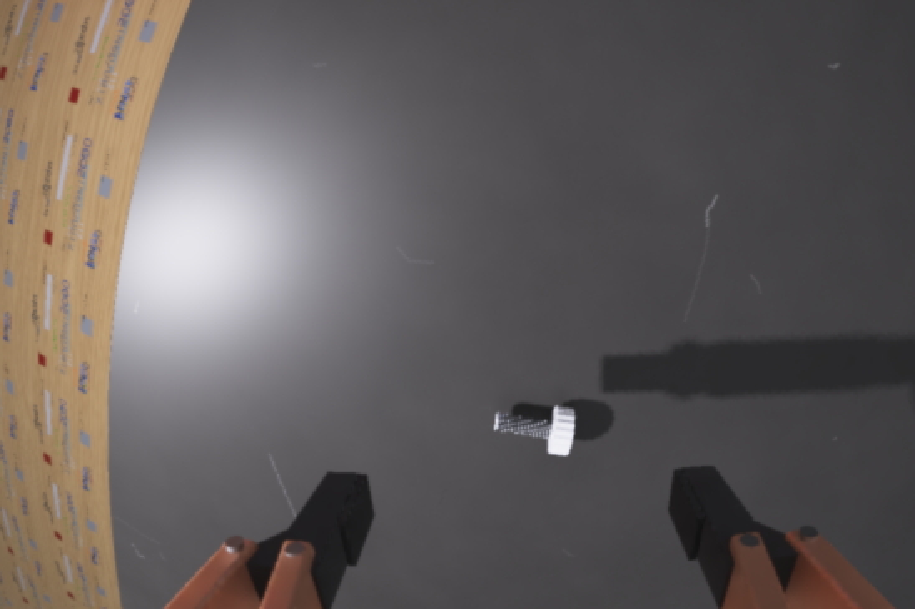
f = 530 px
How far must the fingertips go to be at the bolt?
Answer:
around 0.073 m
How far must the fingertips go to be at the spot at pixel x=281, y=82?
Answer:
around 0.175 m
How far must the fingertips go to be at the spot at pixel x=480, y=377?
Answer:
around 0.084 m
